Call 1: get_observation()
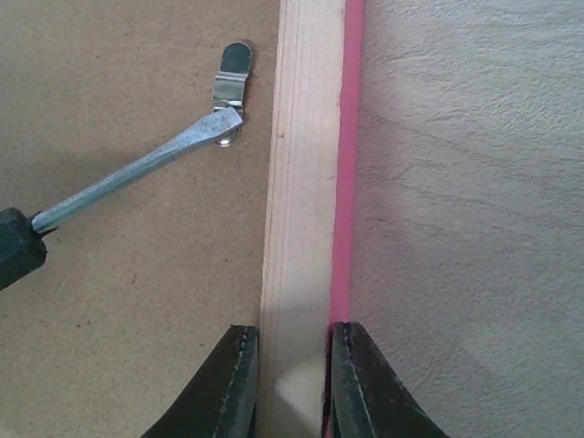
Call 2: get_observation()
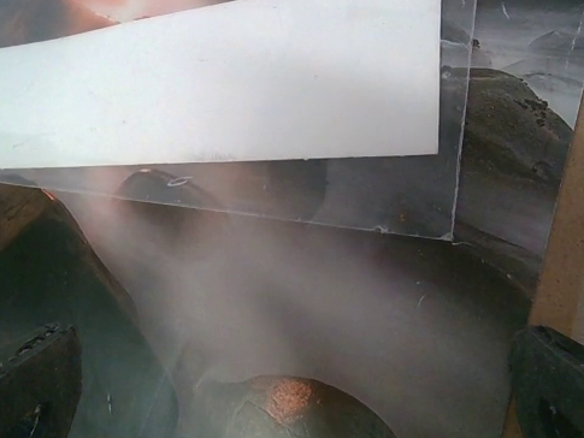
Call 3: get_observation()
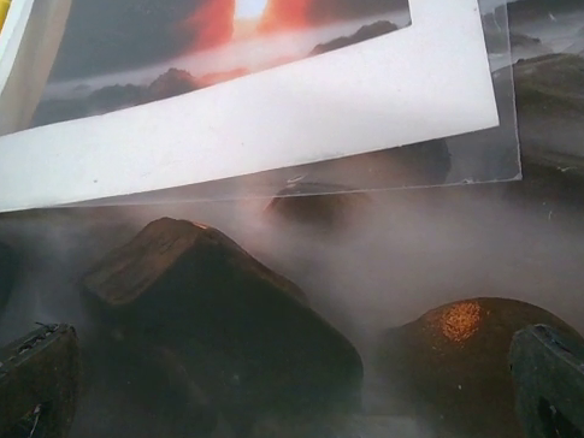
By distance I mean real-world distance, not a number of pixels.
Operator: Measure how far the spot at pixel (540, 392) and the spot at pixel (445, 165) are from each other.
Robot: 3.6 in
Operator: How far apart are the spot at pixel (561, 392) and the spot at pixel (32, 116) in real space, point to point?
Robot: 12.4 in
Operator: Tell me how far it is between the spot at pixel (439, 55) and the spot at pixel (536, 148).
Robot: 2.0 in
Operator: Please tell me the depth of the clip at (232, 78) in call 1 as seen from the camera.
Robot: 4.3 in
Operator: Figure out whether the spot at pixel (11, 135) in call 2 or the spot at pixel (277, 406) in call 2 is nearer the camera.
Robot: The spot at pixel (277, 406) in call 2
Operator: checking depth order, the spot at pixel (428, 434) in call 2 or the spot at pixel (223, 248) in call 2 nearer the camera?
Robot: The spot at pixel (428, 434) in call 2
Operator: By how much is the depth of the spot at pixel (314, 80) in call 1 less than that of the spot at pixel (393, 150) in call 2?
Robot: 0.8 in
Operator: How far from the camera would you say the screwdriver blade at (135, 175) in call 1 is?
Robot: 4.4 in
